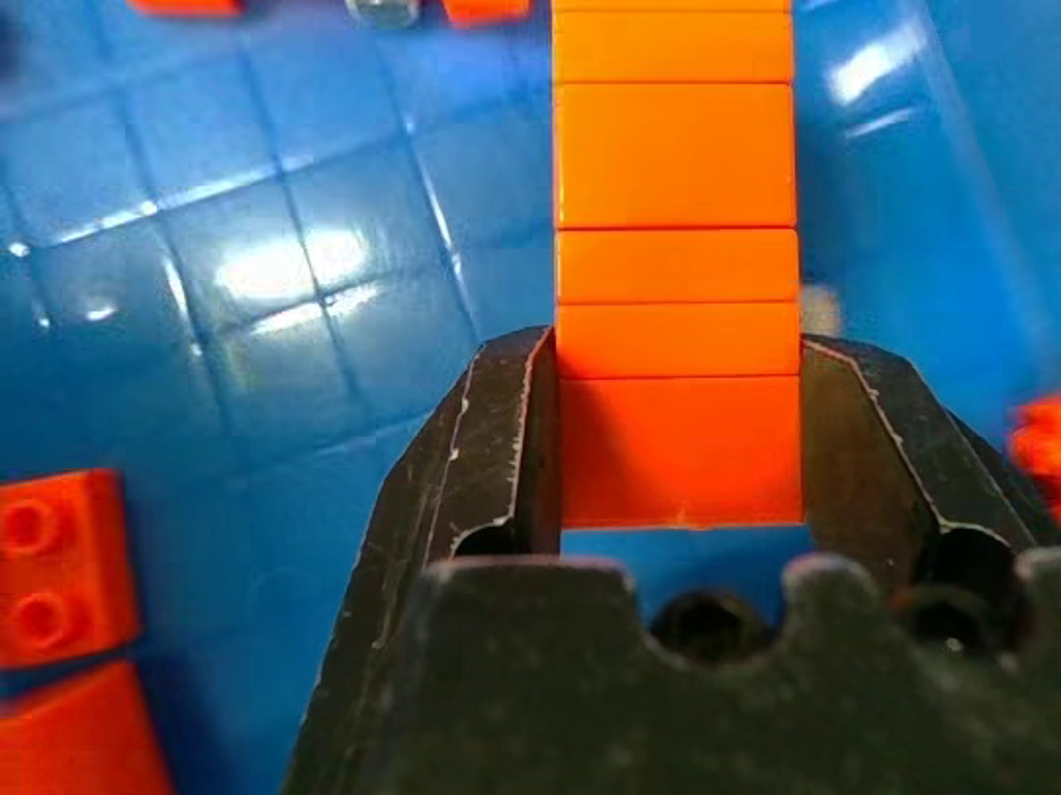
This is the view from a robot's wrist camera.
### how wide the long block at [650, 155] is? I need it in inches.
My estimate is 0.8 inches.

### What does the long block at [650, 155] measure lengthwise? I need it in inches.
close to 1.3 inches

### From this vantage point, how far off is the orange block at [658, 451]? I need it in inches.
It's 3.9 inches away.

